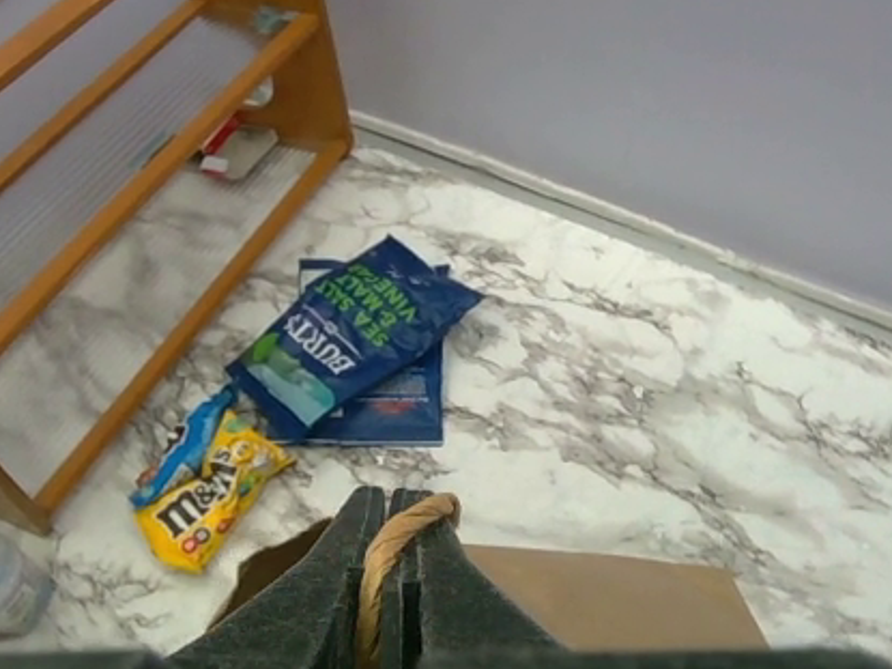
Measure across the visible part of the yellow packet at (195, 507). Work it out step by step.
True size ≈ 11.1 cm
Opposite edges: (157, 555), (257, 431)
Size in pixels = √((257 - 157)² + (555 - 431)²) = 159 px
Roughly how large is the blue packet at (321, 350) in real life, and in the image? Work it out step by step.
True size ≈ 18.1 cm
Opposite edges: (251, 399), (435, 272)
Size in pixels = √((435 - 251)² + (399 - 272)²) = 224 px
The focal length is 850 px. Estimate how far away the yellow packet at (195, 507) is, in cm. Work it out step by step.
Depth = focal length · true size / size in pixels = 850 · 11.1 / 159 = 59.3 cm
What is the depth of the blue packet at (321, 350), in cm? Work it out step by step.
Depth = focal length · true size / size in pixels = 850 · 18.1 / 224 = 68.7 cm
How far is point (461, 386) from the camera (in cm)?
67.5
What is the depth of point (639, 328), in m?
0.69
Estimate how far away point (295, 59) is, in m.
0.79
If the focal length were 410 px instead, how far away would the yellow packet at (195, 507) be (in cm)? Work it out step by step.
Depth = focal length · true size / size in pixels = 410 · 11.1 / 159 = 28.6 cm
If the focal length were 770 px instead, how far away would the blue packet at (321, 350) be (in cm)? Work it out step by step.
Depth = focal length · true size / size in pixels = 770 · 18.1 / 224 = 62.2 cm
